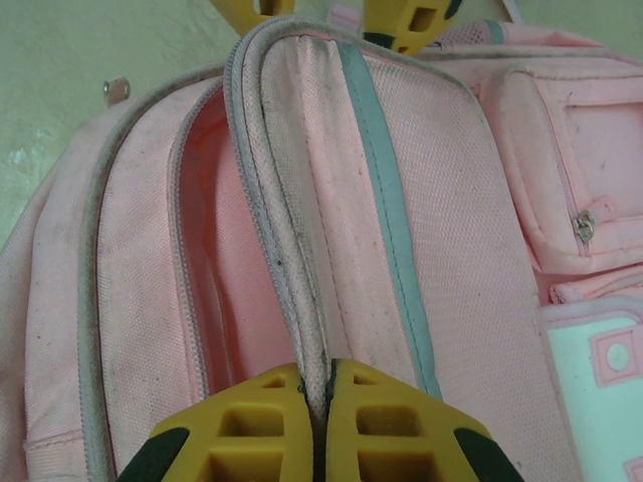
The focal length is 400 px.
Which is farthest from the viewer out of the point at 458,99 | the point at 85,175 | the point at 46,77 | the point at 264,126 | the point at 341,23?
the point at 341,23

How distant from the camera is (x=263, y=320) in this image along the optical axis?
4.99 inches

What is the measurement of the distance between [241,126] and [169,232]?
4.4 cm

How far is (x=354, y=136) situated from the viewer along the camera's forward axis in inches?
5.06

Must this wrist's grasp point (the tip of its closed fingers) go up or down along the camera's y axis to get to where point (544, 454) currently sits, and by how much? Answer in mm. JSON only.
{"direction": "down", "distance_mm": 54}

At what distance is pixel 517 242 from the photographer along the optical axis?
7.06 inches

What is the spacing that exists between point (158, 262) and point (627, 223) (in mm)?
235

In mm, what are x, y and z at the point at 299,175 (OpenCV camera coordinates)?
(-5, -17, 108)

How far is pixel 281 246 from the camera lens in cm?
8.9

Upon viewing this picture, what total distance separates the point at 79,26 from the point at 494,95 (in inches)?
10.06

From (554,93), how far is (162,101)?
0.208 meters

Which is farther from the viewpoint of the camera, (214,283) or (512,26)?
(512,26)

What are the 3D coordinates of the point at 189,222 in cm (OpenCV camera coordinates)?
(-4.0, -0.5, 12.3)

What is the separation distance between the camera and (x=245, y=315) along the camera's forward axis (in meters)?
0.126

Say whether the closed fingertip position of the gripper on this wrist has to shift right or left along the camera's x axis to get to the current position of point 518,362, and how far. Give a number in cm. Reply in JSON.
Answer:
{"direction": "right", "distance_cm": 8.3}

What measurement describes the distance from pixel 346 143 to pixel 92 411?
4.24 inches

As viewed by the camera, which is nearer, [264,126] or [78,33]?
[264,126]

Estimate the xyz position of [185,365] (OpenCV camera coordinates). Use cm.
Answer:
(-3.8, 3.6, 11.2)

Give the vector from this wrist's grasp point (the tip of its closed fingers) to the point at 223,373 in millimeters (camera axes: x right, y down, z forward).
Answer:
(-29, 6, 24)

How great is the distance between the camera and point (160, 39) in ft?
0.857

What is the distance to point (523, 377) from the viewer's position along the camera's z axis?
0.165 meters

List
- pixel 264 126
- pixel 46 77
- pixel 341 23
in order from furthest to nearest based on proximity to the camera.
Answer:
pixel 341 23 > pixel 46 77 > pixel 264 126

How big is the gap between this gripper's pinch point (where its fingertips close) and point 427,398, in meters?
0.029

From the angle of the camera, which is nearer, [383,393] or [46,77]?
[383,393]

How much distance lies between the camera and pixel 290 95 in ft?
0.378

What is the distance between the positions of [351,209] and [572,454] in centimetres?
14.7

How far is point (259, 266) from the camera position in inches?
5.08
